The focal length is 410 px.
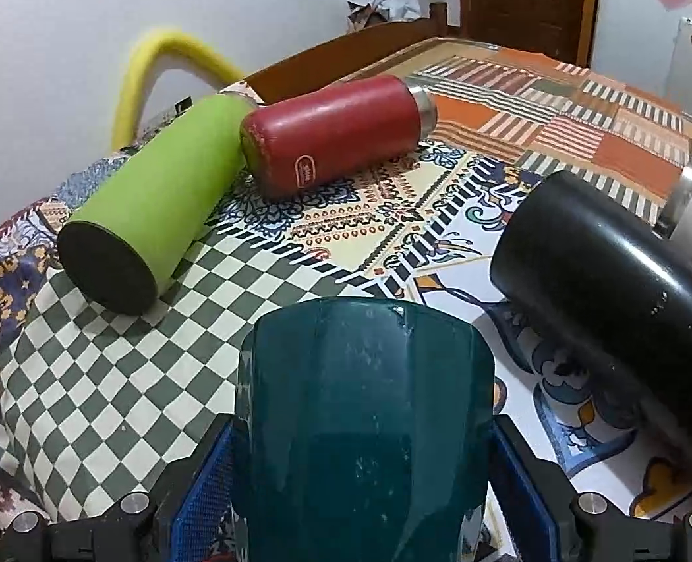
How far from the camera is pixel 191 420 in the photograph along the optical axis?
156 millimetres

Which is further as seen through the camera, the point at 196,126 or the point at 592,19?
the point at 592,19

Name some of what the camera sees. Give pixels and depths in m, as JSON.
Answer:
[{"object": "teal cup", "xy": [366, 477], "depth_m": 0.075}, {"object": "black bottle", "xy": [675, 359], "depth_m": 0.097}]

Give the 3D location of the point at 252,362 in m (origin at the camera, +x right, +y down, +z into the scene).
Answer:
(-0.023, 0.020, 0.098)

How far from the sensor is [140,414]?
16.0cm

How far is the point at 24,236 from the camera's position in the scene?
377mm

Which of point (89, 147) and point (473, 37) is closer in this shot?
point (89, 147)

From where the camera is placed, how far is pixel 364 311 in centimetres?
9.1

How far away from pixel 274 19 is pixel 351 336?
1.662 meters

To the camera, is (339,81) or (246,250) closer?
(246,250)

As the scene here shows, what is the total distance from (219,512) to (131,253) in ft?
0.417

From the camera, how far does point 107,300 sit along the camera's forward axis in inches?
7.74

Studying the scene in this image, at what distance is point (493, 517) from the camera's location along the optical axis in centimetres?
11.6

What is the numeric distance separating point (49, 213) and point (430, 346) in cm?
52.8

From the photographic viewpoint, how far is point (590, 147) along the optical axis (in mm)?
624

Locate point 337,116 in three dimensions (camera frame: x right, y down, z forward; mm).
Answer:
(-6, -100, 235)

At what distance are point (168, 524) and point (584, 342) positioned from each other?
140 millimetres

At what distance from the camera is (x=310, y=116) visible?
231mm
